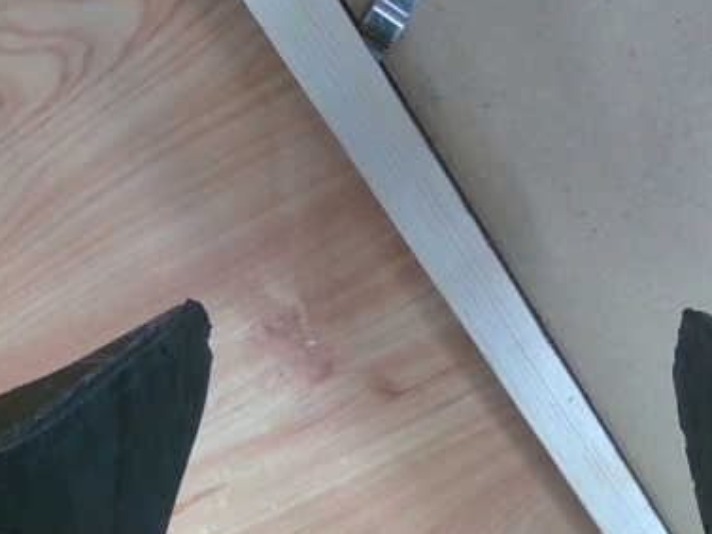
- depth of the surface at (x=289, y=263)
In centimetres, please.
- 23.1cm
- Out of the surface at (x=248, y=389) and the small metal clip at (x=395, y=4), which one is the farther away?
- the surface at (x=248, y=389)
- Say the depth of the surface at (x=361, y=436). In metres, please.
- 0.250m
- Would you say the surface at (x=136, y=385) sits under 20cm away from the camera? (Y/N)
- Y
